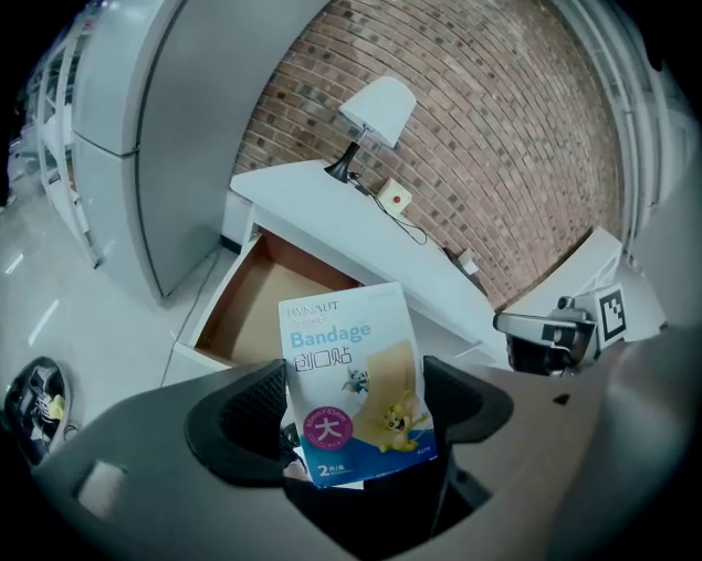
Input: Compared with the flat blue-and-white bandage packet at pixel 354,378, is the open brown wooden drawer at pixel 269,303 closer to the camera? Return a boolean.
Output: False
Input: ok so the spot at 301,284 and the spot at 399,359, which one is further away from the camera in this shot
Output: The spot at 301,284
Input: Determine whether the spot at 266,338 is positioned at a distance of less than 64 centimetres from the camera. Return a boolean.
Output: True
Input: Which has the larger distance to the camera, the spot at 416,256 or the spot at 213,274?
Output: The spot at 213,274
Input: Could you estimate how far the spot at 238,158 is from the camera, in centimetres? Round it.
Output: 62 centimetres
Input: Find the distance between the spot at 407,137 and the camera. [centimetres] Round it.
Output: 55 centimetres
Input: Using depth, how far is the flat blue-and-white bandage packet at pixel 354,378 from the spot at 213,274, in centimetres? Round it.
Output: 103 centimetres
